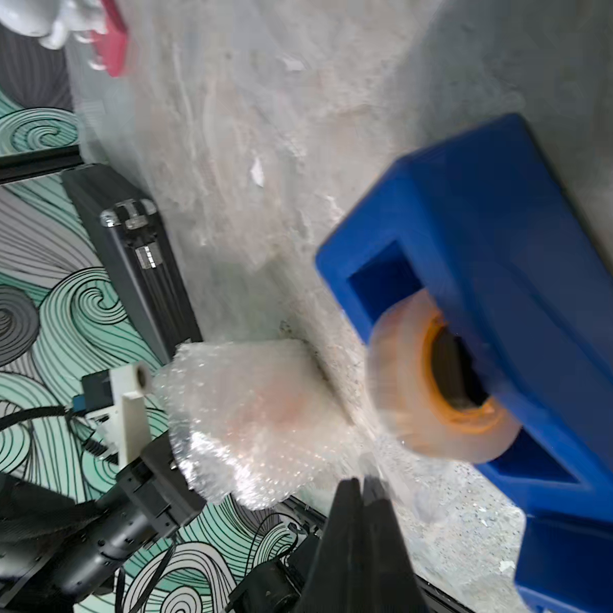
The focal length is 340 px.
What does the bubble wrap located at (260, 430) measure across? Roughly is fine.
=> 12 cm
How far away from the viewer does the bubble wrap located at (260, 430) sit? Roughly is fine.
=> 24 cm
